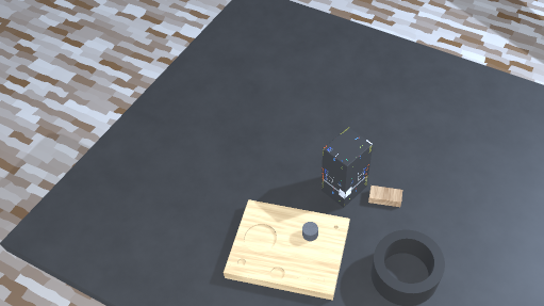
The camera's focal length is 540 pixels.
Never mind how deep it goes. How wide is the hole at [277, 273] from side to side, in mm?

Around 23 millimetres

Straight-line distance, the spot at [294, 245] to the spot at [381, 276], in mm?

Around 150 millimetres

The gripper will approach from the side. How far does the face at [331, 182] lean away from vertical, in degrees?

Around 0 deg

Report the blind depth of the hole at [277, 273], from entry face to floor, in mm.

Around 3 millimetres

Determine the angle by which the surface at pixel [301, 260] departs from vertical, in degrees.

Around 90 deg

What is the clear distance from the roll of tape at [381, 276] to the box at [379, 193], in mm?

Around 72 millimetres

